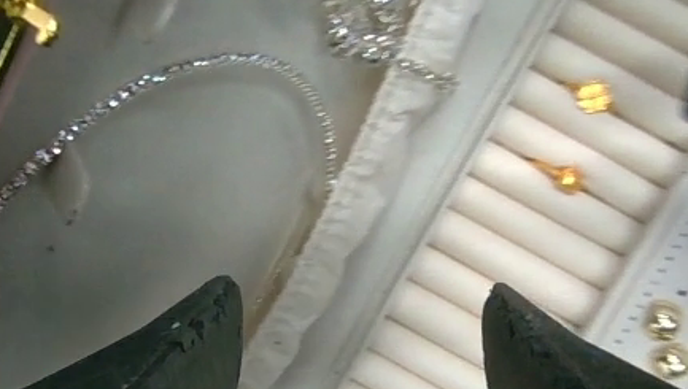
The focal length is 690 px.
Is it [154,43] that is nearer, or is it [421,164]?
[154,43]

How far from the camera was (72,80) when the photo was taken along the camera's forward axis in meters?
0.093

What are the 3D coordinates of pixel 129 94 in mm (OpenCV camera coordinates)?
(-32, -15, 106)

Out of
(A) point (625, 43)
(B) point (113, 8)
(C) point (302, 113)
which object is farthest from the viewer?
(A) point (625, 43)

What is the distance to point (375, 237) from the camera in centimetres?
22.0

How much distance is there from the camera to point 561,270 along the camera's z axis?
22.4 cm

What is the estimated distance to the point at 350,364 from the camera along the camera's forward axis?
22.8cm

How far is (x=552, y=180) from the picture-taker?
0.223 m

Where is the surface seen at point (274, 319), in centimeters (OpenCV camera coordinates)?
(-1.9, 3.5, 19.0)

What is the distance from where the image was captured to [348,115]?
0.559ft

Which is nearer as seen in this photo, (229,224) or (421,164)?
(229,224)

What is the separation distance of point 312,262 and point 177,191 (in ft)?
0.205

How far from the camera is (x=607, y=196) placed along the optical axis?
0.722ft

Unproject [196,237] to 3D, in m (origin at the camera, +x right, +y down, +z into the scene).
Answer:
(-0.031, 0.009, 0.148)

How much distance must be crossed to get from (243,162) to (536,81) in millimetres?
117

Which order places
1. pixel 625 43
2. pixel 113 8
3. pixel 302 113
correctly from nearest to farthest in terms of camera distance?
pixel 113 8, pixel 302 113, pixel 625 43

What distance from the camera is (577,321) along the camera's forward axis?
0.222m

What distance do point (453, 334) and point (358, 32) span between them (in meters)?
0.117

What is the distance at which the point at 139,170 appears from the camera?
119 mm

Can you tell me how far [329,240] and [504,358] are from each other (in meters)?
0.077

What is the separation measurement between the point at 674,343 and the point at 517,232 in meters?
0.060

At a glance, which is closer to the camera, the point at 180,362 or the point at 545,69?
the point at 180,362
